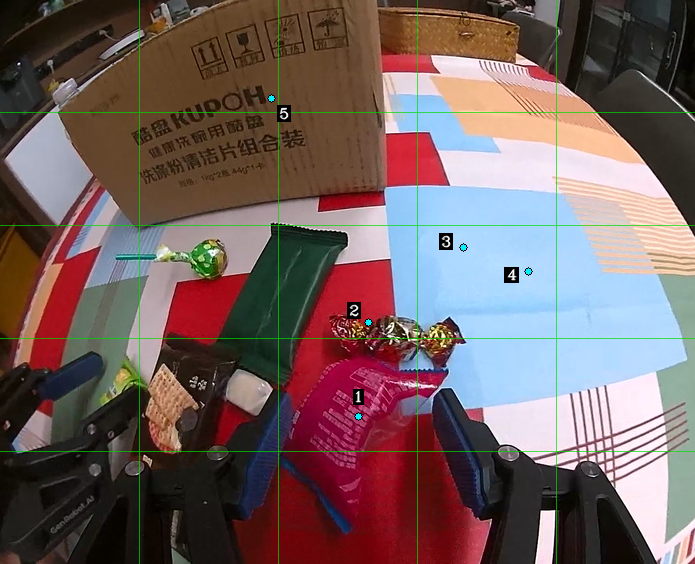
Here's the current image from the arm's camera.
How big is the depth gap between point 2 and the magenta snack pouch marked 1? around 5.6 cm
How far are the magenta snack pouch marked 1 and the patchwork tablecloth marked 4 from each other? around 13.5 cm
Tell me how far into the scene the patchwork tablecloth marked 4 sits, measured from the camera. around 16.0 cm
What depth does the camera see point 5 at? around 14.2 cm
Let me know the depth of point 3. around 17.4 cm
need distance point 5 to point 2 around 13.7 cm
